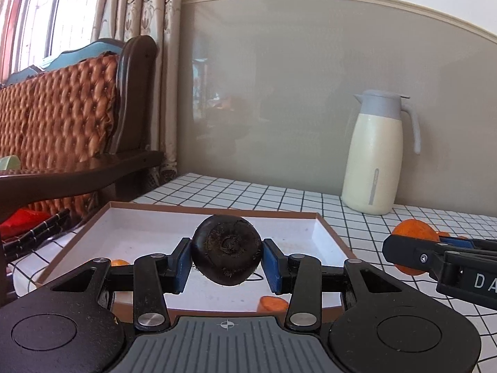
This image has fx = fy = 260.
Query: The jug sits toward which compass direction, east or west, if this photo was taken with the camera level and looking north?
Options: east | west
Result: east
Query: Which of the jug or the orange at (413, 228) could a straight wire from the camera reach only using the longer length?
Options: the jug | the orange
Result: the jug
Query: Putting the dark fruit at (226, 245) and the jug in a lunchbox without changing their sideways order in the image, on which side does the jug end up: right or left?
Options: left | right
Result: right
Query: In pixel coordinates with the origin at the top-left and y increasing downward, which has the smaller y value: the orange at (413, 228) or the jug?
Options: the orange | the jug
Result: the jug
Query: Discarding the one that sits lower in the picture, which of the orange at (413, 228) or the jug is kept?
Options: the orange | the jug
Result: the jug
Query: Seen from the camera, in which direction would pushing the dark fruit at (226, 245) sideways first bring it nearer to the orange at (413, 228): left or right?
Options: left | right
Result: right
